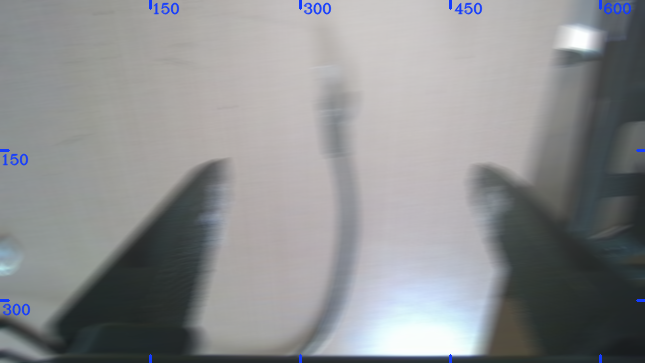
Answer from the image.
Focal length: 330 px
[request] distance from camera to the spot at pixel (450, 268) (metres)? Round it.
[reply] roughly 0.18 m
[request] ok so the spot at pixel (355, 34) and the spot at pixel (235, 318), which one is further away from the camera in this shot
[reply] the spot at pixel (235, 318)
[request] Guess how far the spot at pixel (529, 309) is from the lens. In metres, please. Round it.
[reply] roughly 0.08 m
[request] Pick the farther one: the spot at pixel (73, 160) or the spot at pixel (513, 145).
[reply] the spot at pixel (73, 160)
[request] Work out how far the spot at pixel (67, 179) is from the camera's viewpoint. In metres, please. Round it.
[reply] roughly 0.19 m
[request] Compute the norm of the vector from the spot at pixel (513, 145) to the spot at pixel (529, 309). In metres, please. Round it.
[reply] roughly 0.08 m
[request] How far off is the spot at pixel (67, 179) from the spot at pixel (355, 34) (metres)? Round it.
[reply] roughly 0.18 m
